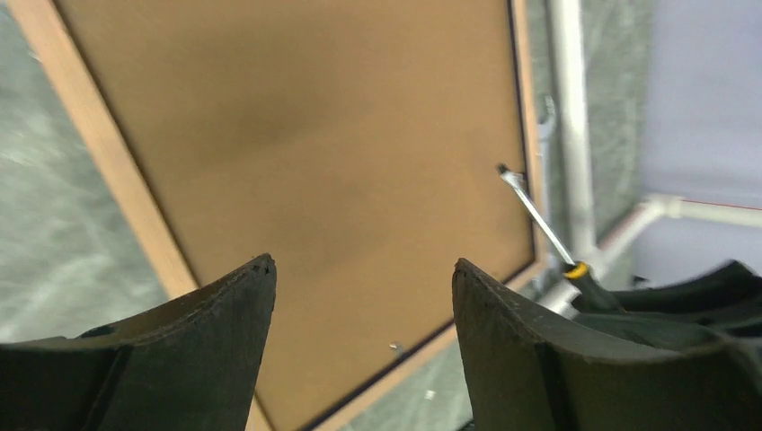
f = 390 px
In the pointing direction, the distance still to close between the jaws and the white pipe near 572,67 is 275 mm.
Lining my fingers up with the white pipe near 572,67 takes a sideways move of 193 mm right.
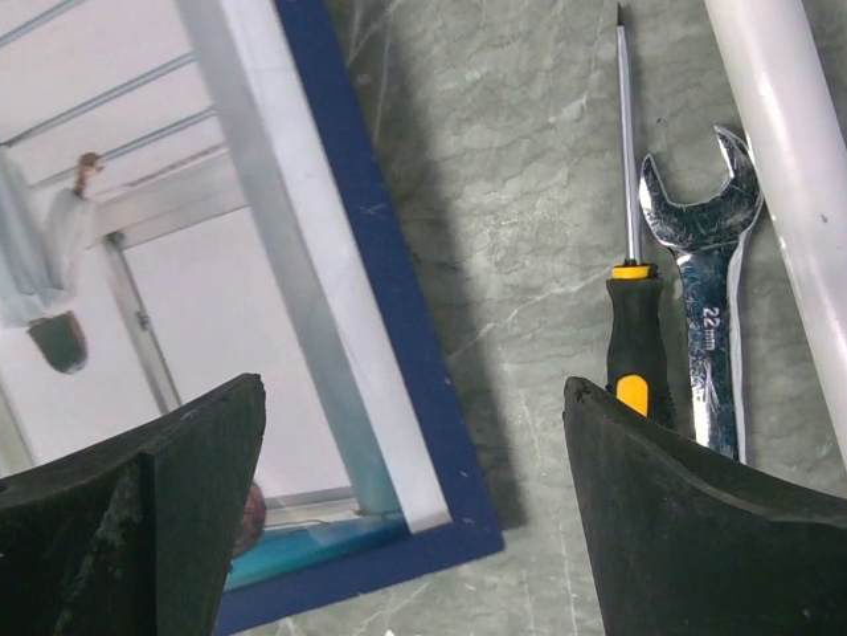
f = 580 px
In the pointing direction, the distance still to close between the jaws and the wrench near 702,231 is 81 mm.
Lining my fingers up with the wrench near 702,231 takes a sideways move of 106 mm right.
